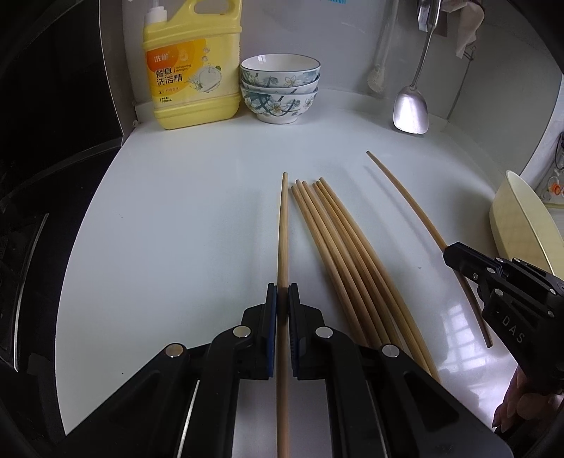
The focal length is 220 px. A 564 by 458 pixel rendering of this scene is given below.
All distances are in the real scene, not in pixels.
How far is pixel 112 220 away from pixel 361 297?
24.8 centimetres

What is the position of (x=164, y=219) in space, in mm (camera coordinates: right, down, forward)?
(-111, -15, 182)

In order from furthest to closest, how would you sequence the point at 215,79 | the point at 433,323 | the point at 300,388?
1. the point at 215,79
2. the point at 433,323
3. the point at 300,388

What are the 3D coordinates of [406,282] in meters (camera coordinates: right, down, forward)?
(0.109, 0.041, 0.164)

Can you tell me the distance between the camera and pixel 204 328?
13.2 cm

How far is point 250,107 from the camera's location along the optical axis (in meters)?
0.28

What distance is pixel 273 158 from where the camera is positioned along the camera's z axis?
0.25 meters

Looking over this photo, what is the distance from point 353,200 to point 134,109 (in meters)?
0.41

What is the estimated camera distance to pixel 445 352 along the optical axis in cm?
12.5

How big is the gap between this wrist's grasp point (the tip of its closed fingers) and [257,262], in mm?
42

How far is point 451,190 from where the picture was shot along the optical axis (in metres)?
0.26

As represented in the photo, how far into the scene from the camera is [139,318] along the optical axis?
128 millimetres

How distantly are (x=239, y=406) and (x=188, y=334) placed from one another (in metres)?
0.06

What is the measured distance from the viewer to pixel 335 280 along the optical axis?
15.7 centimetres

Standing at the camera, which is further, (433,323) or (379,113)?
(379,113)

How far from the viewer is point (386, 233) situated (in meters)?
0.19

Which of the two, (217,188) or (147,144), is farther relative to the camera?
(147,144)

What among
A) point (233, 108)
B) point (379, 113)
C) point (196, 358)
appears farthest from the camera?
point (379, 113)

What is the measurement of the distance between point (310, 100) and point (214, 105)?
0.462 ft

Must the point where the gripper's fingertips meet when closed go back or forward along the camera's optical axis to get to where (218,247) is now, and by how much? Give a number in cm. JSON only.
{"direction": "forward", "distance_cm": 4.0}

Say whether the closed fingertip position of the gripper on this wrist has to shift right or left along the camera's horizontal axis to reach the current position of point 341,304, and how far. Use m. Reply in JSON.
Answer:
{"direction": "right", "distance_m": 0.044}

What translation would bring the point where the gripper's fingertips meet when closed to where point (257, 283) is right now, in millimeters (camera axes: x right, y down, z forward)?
(-17, 1, 25)

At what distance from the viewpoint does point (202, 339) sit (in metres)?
0.13

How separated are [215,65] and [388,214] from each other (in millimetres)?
293

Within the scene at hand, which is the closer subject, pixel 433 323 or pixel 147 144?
pixel 433 323

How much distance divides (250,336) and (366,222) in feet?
0.54

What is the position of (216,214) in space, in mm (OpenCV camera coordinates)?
(-60, -19, 190)
